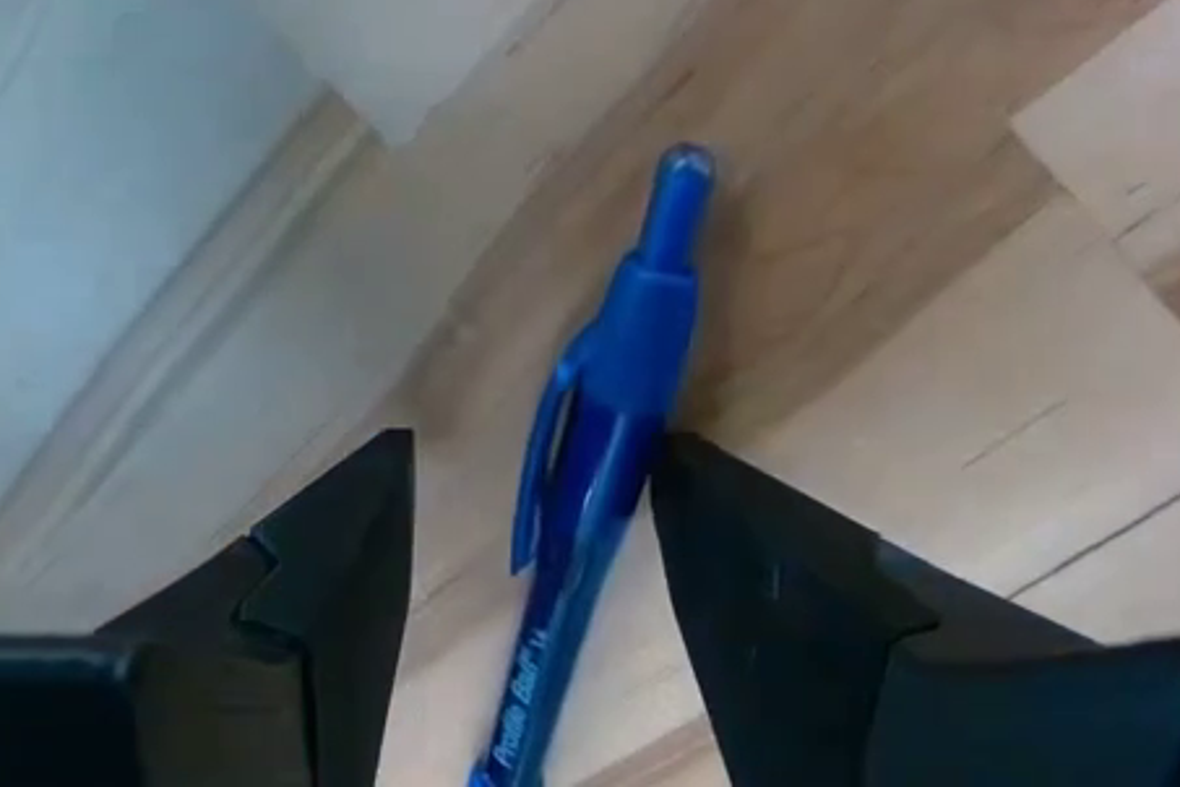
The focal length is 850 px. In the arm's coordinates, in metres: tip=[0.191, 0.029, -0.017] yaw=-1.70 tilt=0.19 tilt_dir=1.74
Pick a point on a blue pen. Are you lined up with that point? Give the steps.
Blue pen: pixel (613, 397)
Where the gripper would land: (552, 473)
Offset right in the image ~ 0.006 m
Offset up in the image ~ 0.013 m
Image right, in the arm's axes = (cos(yaw), sin(yaw)) = (cos(-1.70), sin(-1.70)) = (-0.129, -0.992)
Image up, in the arm's axes = (-sin(yaw), cos(yaw)) = (0.992, -0.129)
Move = offset right * image right + offset up * image up = 0.006 * (-0.129, -0.992) + 0.013 * (0.992, -0.129) = (0.012, -0.008) m
Goal = tip + move = (0.191, 0.029) + (0.012, -0.008) = (0.203, 0.021) m
Length of the move = sqrt(0.012**2 + (-0.008)**2) = 0.014 m
Lined up (within 0.02 m)? 0.014 < 0.02, so yes
